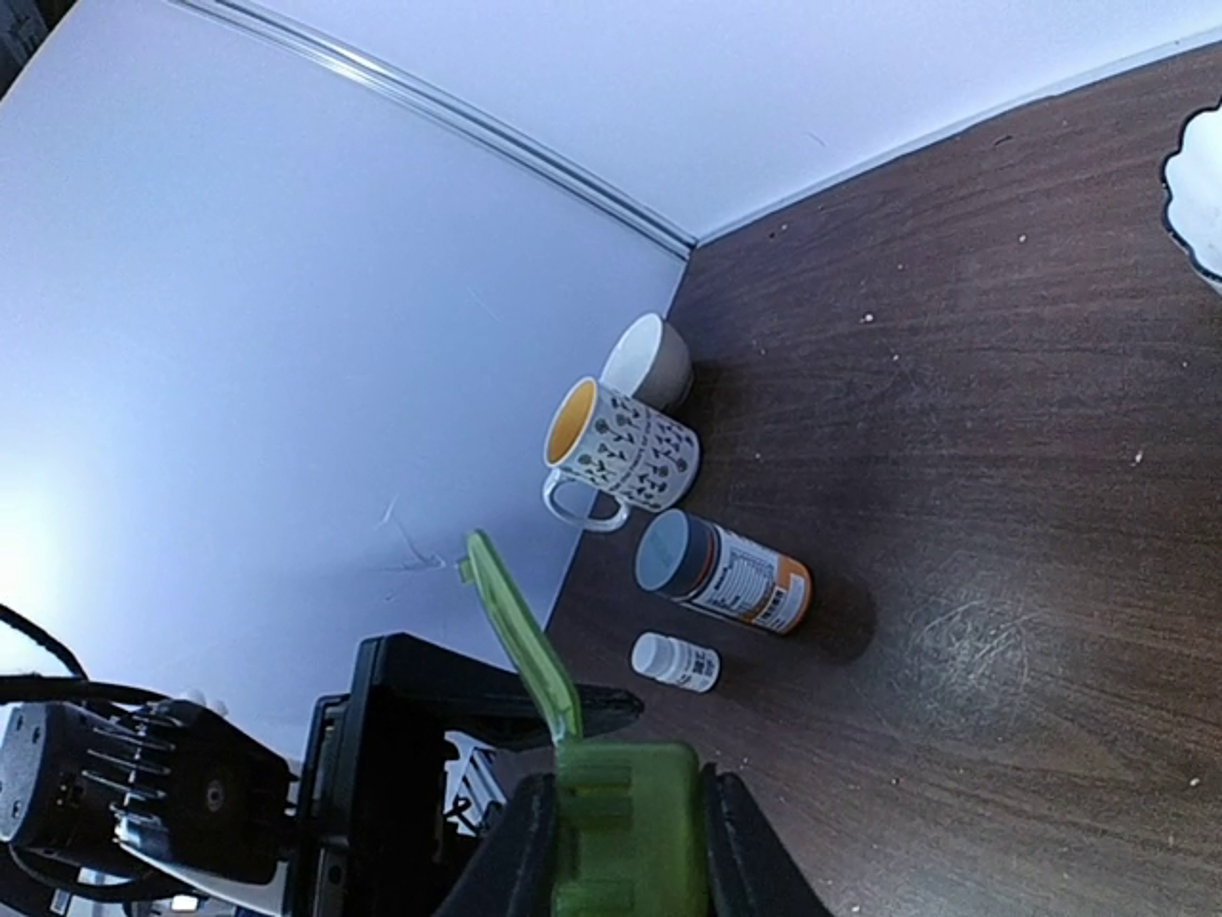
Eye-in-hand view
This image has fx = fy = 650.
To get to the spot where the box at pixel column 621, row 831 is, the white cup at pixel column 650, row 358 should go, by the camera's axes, 2.9 cm to the left, 14.8 cm down and 56.6 cm back.
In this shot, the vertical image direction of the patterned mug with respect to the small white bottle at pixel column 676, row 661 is up.
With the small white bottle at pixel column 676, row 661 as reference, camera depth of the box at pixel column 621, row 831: closer.
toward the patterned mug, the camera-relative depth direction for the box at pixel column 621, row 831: farther
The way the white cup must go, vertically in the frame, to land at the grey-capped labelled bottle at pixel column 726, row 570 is down.
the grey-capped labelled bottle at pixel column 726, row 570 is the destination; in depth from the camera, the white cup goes closer
